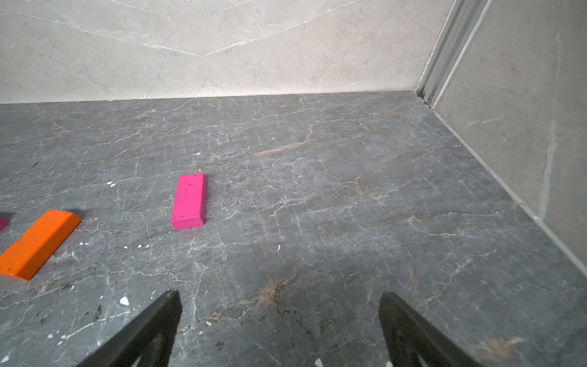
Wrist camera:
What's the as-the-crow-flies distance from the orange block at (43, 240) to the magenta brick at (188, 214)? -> Roughly 13.3 cm.
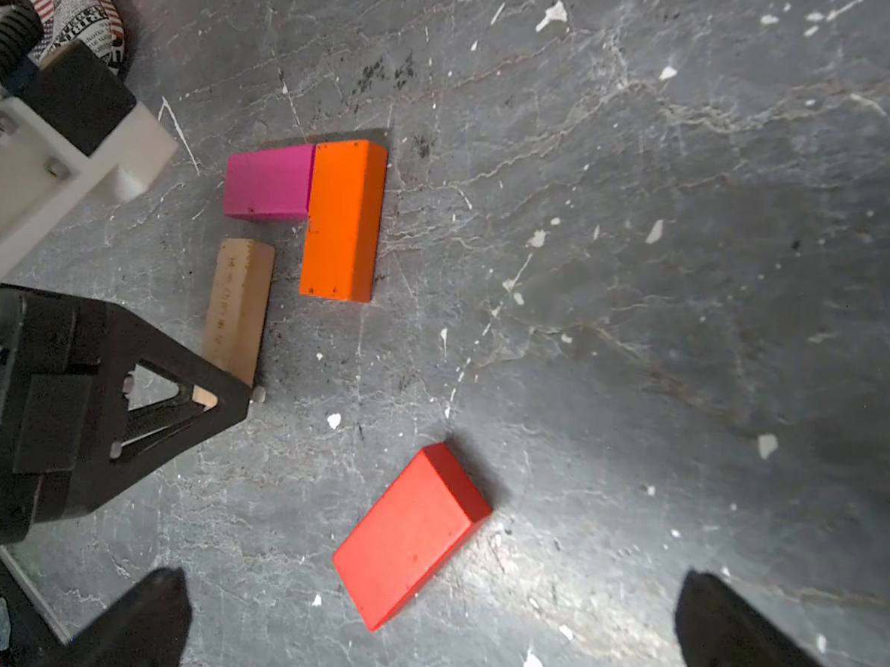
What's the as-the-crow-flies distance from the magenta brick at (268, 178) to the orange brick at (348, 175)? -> Roughly 4.9 cm.
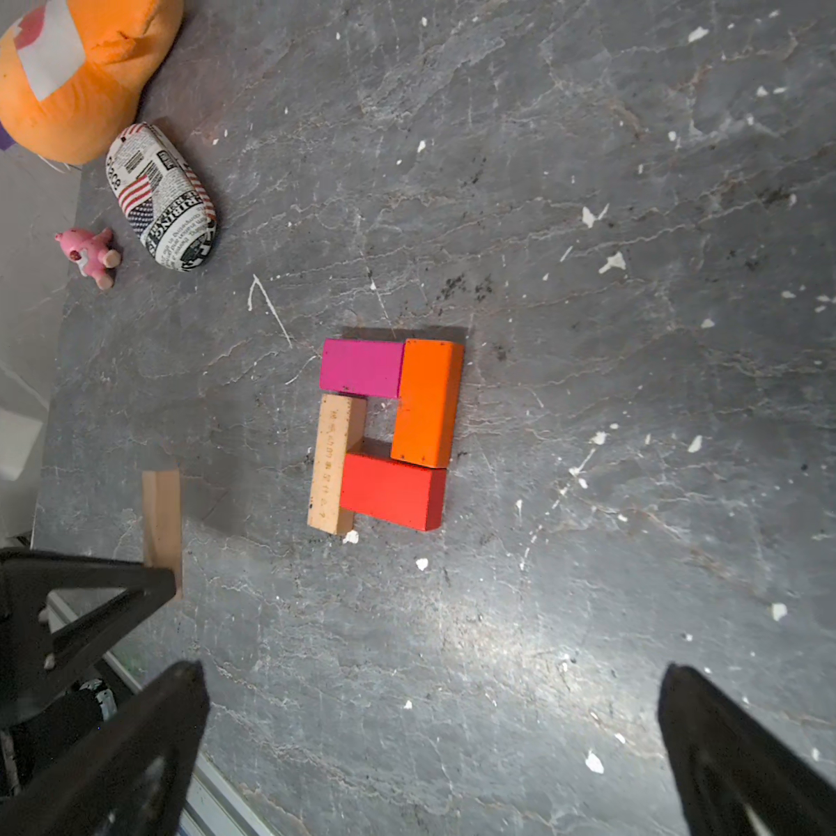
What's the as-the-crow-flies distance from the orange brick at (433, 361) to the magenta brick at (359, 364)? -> Roughly 5.0 cm.
